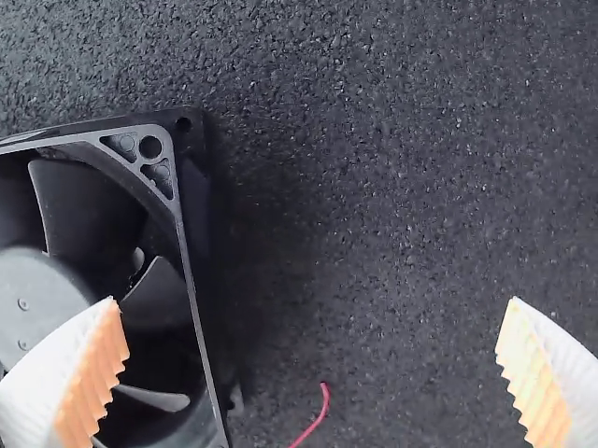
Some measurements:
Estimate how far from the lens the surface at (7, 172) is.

around 10.3cm

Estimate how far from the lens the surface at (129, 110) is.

around 12.1cm

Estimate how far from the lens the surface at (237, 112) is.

around 12.2cm

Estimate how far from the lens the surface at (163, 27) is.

around 11.4cm

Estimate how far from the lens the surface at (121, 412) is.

around 12.8cm

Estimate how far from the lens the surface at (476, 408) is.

around 15.3cm

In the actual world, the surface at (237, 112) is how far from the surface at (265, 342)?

around 6.4cm

